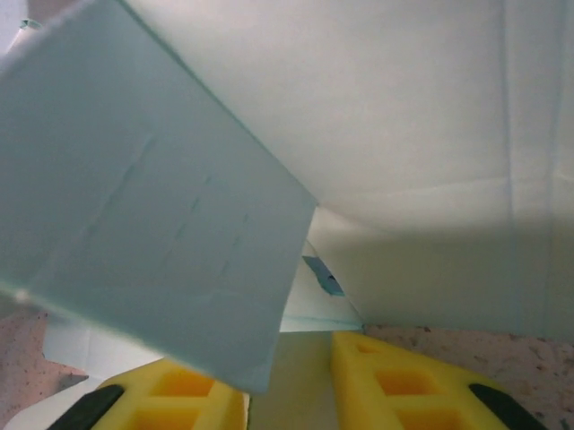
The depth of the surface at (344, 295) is 0.101 m.
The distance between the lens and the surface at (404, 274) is 0.086 m.
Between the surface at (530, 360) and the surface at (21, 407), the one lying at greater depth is the surface at (21, 407).
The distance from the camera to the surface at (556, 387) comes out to 0.082 m.
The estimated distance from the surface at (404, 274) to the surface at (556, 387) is 0.044 m.
